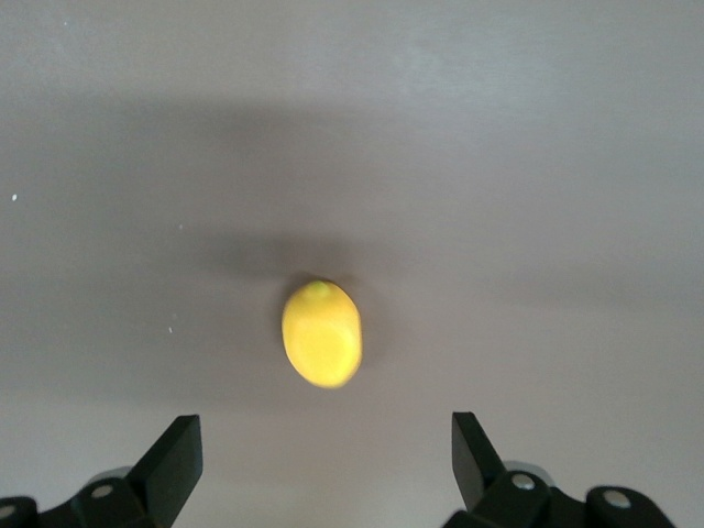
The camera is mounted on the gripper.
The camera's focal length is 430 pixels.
1. Quick check: how far is the surface at [496, 367] from the surface at [580, 395] (centimeters)? Roughly is fine. Number only.
9
2. How far from the surface at [575, 488] is the surface at [61, 486] (centimeters)? Roughly is fine. Number only.
54
3. Please tell me the depth of the surface at [496, 367] as seen from the camera. Answer in centimeters. Roughly is fine. Number only.
39
4. What's the as-the-crow-flies distance from the surface at [240, 444] to the surface at [513, 426] (centimeters)? Roughly is fine. Number only.
27
5. please estimate depth for the surface at [513, 426]
Answer in centimeters. Roughly is fine. Number only.
41
